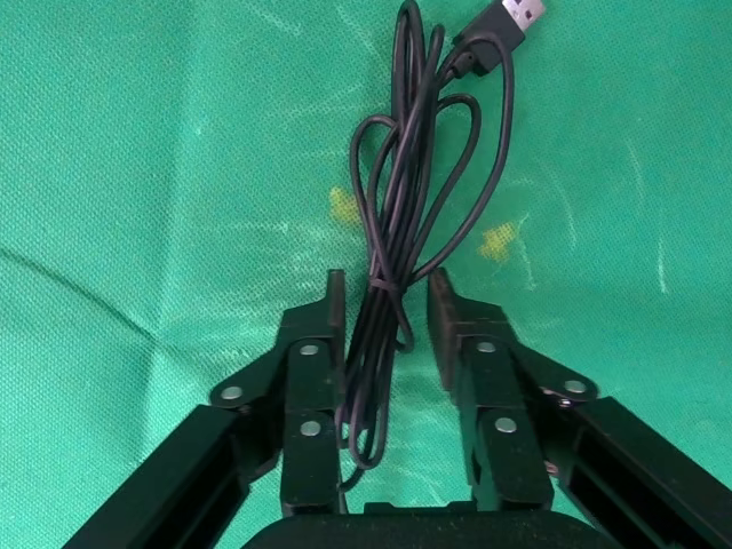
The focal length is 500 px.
Compare the depth of the spot at x=323, y=129 and the spot at x=729, y=104. Which is farther? Answer: The more distant is the spot at x=729, y=104.
Which is nearer to the camera, would you say: the spot at x=20, y=394 or the spot at x=544, y=232? Answer: The nearer one is the spot at x=20, y=394.
What's the camera depth reading for the spot at x=18, y=71 (cm)? Answer: Maybe 13.6 centimeters.
Is the spot at x=205, y=37 at less than 6.9 centimeters from the camera? Answer: no
How far from the spot at x=205, y=37 is the spot at x=544, y=232 (cm)? Answer: Looks like 13.0 centimeters.
what depth is the spot at x=384, y=170 at
Report lengths in cm. Answer: 15.8 centimeters from the camera.
